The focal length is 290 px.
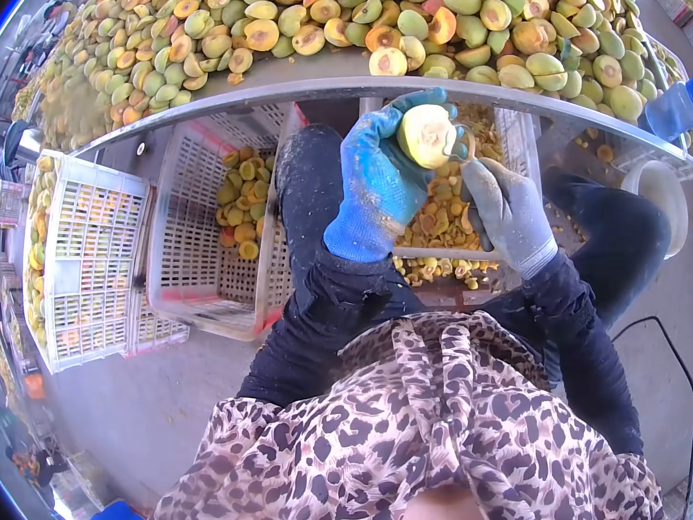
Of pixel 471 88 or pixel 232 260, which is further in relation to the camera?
pixel 232 260

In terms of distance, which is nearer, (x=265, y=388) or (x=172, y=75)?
(x=265, y=388)

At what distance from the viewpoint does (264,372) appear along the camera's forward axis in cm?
27.2

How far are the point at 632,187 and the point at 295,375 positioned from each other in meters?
0.804

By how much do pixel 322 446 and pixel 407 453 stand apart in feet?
0.180

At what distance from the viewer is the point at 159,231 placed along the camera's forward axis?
60.1 cm

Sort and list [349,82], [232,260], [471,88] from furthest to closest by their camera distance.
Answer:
[232,260] > [349,82] > [471,88]

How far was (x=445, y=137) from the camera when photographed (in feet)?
0.780

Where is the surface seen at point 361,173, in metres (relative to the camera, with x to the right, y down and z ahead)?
(0.011, -0.068, 0.221)

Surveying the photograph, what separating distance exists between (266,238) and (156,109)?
39.0 centimetres

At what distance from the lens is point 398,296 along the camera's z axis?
411mm

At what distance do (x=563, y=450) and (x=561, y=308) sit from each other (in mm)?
131

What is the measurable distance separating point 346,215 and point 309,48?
0.375 metres

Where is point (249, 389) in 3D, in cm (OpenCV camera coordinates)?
(-10.3, 13.2, 26.4)

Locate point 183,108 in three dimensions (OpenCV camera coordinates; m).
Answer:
(-0.313, -0.277, 0.422)

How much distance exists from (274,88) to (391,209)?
0.302 meters

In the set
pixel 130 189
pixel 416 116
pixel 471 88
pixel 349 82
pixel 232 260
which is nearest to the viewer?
pixel 416 116

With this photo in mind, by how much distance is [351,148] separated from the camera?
0.217 m

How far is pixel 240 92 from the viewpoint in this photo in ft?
1.280

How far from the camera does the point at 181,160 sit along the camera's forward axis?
64.2 cm

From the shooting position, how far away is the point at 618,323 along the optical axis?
0.281m

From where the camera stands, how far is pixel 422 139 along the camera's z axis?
23.1cm

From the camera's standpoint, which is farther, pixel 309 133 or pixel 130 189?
pixel 130 189
